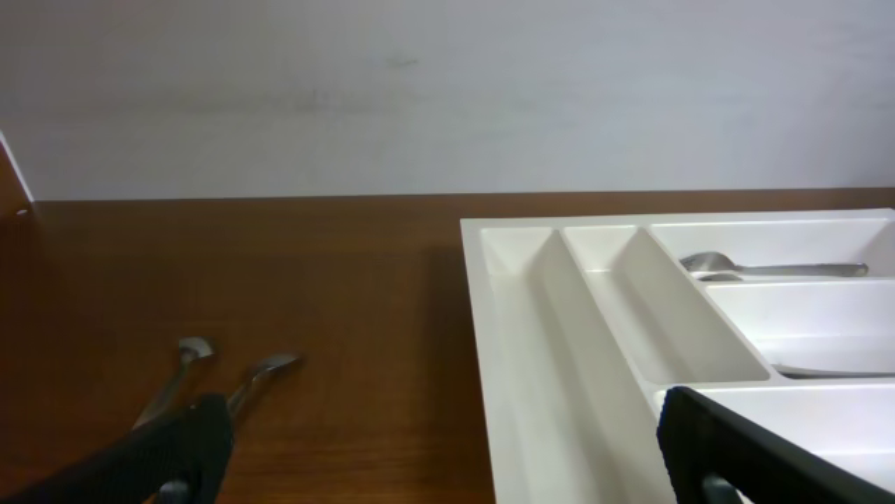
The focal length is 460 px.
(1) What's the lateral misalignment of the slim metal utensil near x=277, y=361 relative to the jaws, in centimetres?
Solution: 12.9 centimetres left
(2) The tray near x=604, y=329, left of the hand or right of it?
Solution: right
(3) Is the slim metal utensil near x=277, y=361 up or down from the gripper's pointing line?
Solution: down
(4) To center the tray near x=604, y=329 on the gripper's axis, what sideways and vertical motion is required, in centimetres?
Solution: 10.7 centimetres right and 11.1 centimetres down
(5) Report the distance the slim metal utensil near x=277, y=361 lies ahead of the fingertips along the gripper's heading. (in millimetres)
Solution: 200 millimetres
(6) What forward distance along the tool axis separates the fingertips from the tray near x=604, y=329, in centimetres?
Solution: 18.4 centimetres
